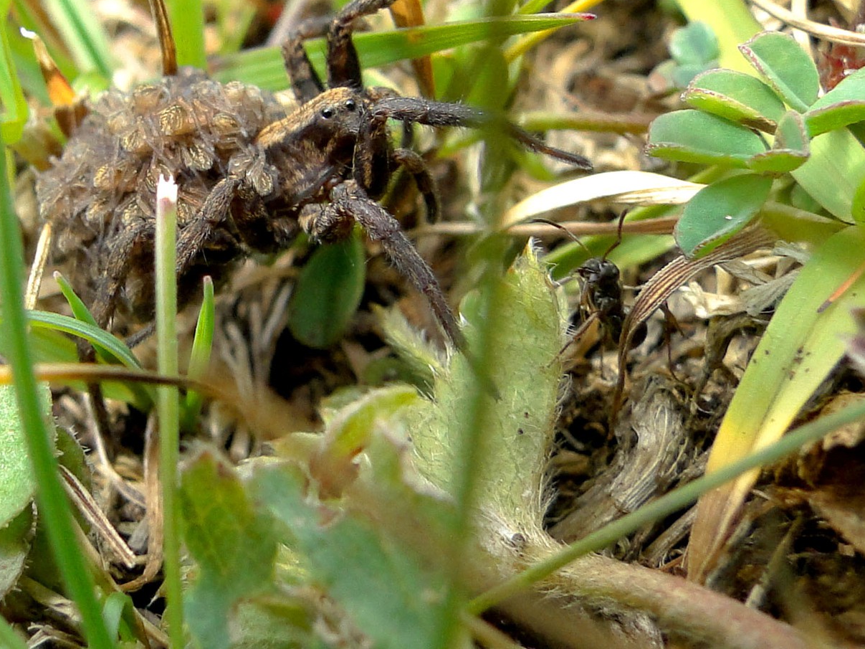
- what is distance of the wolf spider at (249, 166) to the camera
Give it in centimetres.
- The depth is 4.4 cm.
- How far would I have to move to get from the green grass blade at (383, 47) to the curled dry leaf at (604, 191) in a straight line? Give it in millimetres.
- approx 11 mm
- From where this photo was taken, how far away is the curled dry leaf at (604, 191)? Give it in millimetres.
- Estimated at 38 mm.
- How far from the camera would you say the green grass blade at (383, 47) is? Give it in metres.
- Estimated at 0.044 m.
